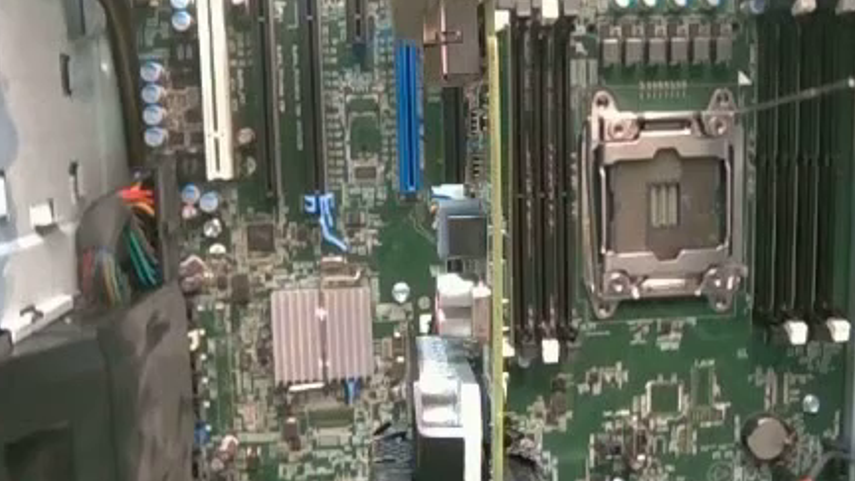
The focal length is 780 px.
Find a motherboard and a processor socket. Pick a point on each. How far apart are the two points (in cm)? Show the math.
Motherboard: at (673, 30), depth ~ 34.6 cm
Processor socket: at (664, 173), depth ~ 35.2 cm
Gap across the image ~ 6.3 cm
Depth gap = 35.2 - 34.6 = 0.6 cm
Straight-line distance = sqrt(gap across the image**2 + depth gap**2) = sqrt(6.3**2 + 0.6**2) = 6.3 cm
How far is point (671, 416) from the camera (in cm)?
36.8
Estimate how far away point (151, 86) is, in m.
0.328
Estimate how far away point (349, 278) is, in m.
0.344
